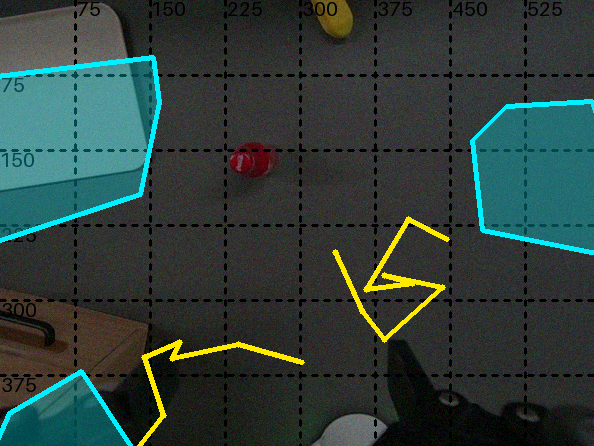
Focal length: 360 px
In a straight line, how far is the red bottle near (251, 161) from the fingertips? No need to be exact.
Something like 32 centimeters.
